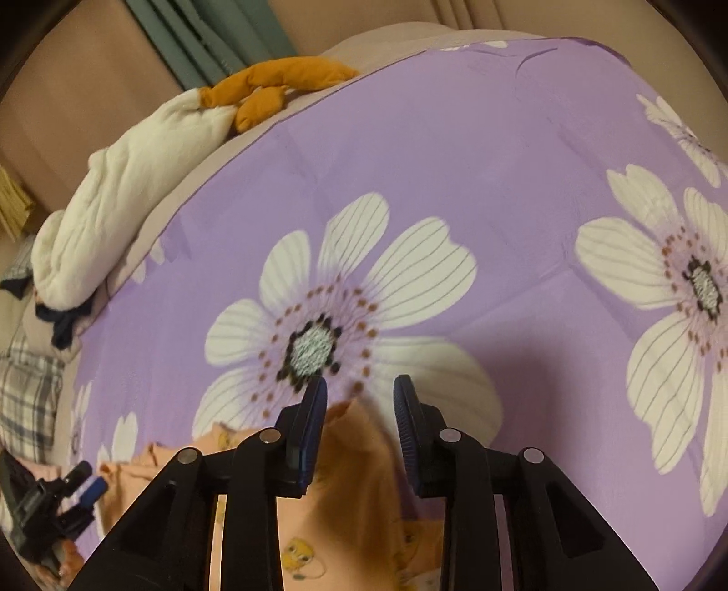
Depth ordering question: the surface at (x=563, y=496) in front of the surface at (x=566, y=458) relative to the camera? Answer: Yes
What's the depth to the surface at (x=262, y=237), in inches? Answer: 10.5 inches
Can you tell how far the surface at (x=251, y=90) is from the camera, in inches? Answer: 14.7 inches
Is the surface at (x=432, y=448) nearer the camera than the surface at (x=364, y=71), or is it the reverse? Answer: The surface at (x=432, y=448)
